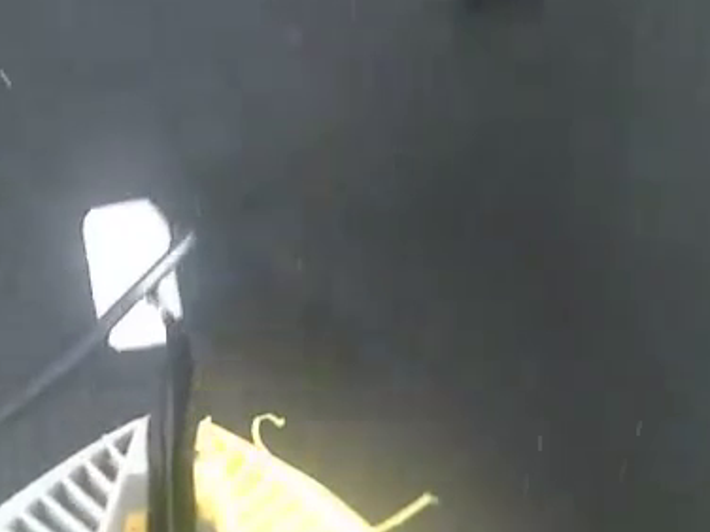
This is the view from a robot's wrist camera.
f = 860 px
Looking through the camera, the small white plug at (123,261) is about thirty centimetres away.
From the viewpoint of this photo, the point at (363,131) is thirty-one centimetres away.
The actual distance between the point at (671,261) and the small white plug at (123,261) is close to eighteen centimetres.
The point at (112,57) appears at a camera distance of thirty-two centimetres.
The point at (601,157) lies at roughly thirty-one centimetres from the camera.
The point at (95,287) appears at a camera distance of twenty-nine centimetres.
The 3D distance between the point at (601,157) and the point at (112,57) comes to eighteen centimetres.
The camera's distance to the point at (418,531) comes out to twenty-seven centimetres.
